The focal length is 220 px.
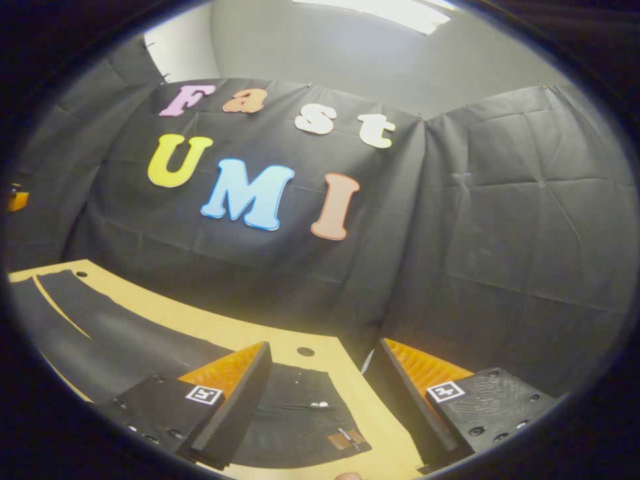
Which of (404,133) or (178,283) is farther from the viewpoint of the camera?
(404,133)

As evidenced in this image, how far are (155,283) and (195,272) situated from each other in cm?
23.6

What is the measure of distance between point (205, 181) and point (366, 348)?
3.921ft

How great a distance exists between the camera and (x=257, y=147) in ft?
3.136

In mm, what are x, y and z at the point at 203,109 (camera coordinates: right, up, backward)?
(-661, 878, -921)

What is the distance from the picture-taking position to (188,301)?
860 millimetres

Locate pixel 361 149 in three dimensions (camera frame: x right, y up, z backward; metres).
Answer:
(0.226, 0.565, -1.100)

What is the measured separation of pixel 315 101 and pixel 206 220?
951 millimetres

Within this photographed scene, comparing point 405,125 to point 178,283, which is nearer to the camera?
point 178,283

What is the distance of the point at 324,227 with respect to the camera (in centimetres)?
97.9

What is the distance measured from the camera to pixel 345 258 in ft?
3.217

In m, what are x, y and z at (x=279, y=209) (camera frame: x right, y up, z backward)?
(-0.181, 0.161, -0.966)

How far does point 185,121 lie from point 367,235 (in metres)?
1.237

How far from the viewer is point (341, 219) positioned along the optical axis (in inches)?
39.57

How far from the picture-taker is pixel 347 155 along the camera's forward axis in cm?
107.4

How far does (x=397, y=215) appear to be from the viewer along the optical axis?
3.403 feet

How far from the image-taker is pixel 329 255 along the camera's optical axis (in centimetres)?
96.8

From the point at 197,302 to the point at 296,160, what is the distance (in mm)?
896

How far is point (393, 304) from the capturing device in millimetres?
999

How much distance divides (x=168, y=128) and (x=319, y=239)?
1.143 metres
